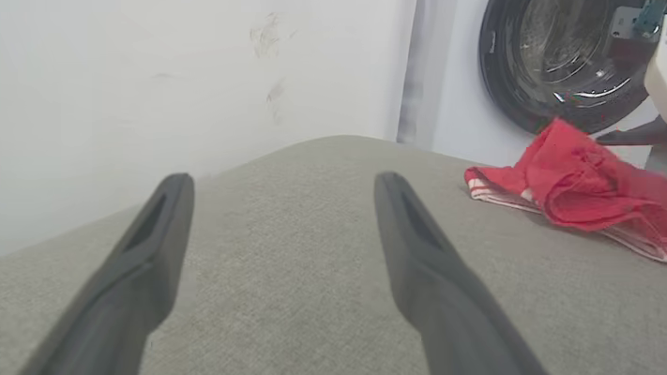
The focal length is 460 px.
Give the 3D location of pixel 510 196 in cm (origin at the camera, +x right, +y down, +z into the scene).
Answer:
(15.7, 0.7, 42.1)

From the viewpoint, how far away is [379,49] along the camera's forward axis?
0.977 meters

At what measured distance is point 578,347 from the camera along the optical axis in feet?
0.847

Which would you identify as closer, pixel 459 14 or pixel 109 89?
pixel 109 89

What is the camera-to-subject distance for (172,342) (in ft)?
0.728

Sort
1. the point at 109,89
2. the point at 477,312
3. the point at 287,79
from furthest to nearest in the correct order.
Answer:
the point at 287,79 > the point at 109,89 > the point at 477,312

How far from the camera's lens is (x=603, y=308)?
0.978 feet

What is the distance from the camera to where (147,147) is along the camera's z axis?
555 mm

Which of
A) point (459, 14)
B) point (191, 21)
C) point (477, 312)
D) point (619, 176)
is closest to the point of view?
point (477, 312)

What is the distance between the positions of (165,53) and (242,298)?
1.283 ft

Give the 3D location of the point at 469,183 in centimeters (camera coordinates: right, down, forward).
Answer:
(12.7, -0.5, 44.3)

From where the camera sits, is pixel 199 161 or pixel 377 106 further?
pixel 377 106

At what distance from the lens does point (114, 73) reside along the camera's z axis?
1.611ft

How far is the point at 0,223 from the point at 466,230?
434 mm

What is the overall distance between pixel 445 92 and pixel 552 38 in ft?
0.777

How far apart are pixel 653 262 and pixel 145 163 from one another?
520 mm

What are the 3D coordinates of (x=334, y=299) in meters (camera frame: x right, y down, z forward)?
(0.001, 0.062, 0.265)

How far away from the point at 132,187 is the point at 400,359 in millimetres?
433

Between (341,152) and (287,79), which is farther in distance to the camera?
(287,79)

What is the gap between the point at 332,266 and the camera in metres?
0.297

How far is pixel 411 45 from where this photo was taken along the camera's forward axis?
1091 mm

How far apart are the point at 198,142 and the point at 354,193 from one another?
0.301 meters

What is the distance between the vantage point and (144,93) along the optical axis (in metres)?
0.530
